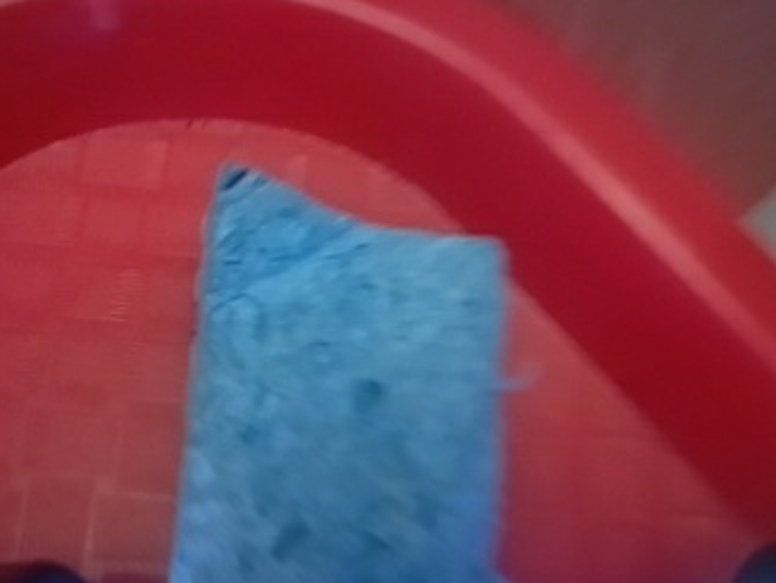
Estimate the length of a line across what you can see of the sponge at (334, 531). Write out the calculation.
Real span ≈ 2.5 cm
Opposite edges: (179, 531), (496, 531)
Span in the image = 496 − 179 = 317 px
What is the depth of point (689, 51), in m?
0.077
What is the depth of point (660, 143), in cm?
8.5
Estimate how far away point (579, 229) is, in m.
0.087
